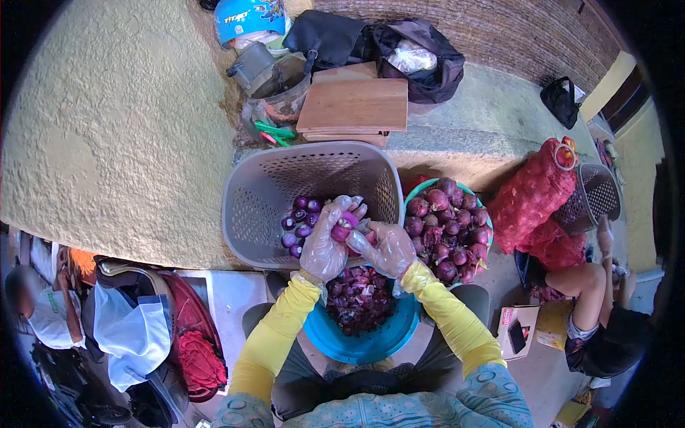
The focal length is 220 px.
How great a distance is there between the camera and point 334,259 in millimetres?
381

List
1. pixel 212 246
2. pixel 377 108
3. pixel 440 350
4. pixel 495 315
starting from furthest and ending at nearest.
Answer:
pixel 495 315 > pixel 212 246 > pixel 377 108 > pixel 440 350

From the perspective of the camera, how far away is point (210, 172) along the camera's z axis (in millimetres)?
524

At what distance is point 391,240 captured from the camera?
371 millimetres

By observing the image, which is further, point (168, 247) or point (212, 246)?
point (212, 246)

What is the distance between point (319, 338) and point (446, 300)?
0.502 meters

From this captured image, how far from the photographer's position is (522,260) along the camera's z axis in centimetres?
76.8

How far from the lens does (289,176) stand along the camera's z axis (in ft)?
2.328

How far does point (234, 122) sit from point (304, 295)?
23.40 inches

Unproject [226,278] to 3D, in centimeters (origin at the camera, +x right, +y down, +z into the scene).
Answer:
(-31.9, 19.0, 58.1)

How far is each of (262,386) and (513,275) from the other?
42.73 inches

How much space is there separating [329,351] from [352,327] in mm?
166

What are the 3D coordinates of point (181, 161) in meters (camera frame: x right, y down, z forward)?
(-0.347, -0.120, 0.402)

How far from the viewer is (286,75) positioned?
22.76 inches

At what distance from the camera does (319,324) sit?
0.727 metres

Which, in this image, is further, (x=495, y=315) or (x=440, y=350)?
(x=495, y=315)

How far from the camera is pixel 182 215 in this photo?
0.417 metres

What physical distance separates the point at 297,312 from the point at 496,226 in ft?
2.604

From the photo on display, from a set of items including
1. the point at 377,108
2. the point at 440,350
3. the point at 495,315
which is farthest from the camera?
the point at 495,315

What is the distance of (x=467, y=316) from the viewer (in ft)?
0.995

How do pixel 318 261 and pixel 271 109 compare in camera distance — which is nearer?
pixel 318 261

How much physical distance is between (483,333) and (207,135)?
2.509ft

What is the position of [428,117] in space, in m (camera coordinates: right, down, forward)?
(0.303, -0.314, 0.618)
